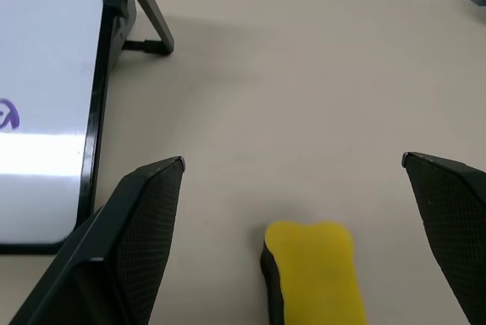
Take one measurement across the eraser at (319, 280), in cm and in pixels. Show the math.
Physical size ≈ 3.8 cm
Opposite edges: (267, 288), (356, 275)
Size in pixels = √((356 − 267)² + (288 − 275)²) = 90 px
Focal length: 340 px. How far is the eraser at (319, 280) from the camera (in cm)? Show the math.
Depth = focal length × physical size / size in pixels = 340 × 3.8 / 90 = 14.4 cm
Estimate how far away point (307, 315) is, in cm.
12.7
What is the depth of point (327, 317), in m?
0.13
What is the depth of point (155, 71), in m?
0.24
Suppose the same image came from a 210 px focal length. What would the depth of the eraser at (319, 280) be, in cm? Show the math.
Depth = focal length × physical size / size in pixels = 210 × 3.8 / 90 = 8.9 cm
